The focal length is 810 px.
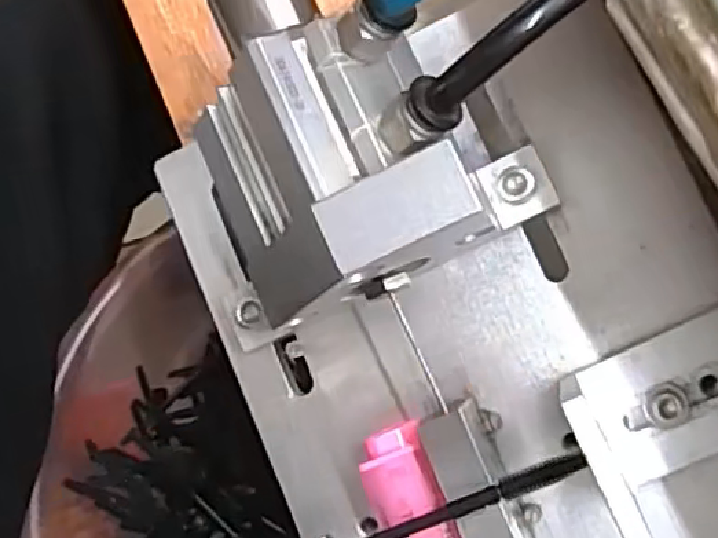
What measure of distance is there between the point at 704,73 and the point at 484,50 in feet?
0.16

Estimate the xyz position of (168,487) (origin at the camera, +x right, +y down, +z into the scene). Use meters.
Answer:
(-0.107, 0.123, 0.472)

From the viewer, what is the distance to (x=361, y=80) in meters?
0.21

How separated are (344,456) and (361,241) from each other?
95 mm

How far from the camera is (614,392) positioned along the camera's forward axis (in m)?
0.24

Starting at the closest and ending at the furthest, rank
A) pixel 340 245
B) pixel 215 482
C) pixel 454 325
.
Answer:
pixel 340 245 < pixel 454 325 < pixel 215 482

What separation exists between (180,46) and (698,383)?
0.719ft

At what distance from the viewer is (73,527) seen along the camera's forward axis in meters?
0.50

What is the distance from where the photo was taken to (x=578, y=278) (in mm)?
245

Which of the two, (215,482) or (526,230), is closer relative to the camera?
(526,230)

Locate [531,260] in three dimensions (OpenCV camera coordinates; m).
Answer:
(0.054, -0.003, 0.250)

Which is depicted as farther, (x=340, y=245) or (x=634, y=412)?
(x=634, y=412)

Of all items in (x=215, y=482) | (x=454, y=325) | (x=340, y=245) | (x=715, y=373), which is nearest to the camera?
(x=340, y=245)

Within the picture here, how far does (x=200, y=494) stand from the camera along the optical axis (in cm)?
46.6

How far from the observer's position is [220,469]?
469 millimetres

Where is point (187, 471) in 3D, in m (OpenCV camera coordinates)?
(-0.096, 0.114, 0.472)

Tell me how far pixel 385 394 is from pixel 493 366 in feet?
0.12

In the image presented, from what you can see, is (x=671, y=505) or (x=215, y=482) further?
(x=215, y=482)

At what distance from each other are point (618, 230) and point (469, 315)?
5.3cm

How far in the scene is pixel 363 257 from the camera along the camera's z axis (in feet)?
0.63

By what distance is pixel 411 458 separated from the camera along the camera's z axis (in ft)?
0.77

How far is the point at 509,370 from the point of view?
0.25 meters

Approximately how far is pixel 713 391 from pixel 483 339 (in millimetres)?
69
